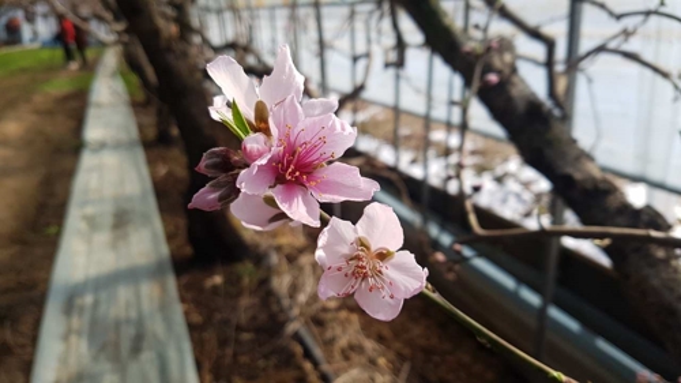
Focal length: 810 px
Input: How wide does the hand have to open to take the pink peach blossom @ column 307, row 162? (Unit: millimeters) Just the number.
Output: 40
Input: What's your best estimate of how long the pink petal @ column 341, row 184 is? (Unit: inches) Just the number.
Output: 0.8
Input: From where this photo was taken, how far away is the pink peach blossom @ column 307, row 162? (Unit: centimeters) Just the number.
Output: 25.0
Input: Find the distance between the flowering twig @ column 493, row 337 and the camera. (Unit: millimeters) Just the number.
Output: 254
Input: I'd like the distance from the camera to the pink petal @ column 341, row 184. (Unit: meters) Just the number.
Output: 0.242
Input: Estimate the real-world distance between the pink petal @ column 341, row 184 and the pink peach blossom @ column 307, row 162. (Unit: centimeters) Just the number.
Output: 1.5
